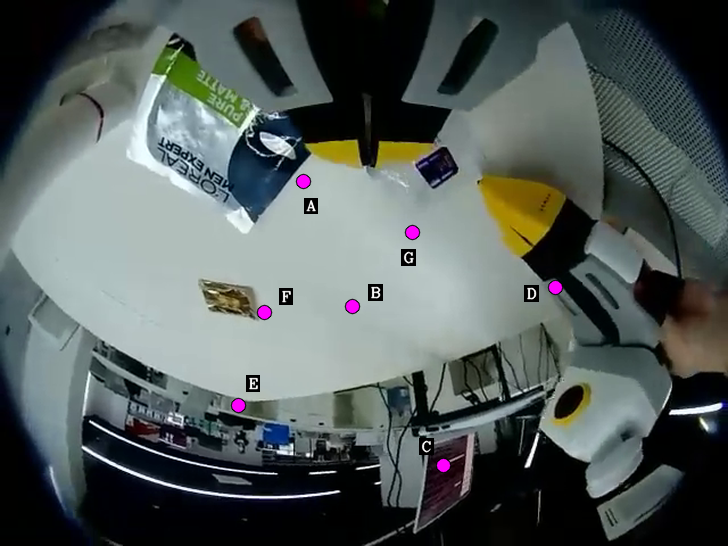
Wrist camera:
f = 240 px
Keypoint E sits 2.083 metres from the camera.
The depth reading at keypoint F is 0.252 metres.
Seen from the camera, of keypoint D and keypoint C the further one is keypoint C.
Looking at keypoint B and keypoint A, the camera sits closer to keypoint A.
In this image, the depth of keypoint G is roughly 0.173 metres.
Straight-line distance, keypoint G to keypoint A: 0.085 metres.
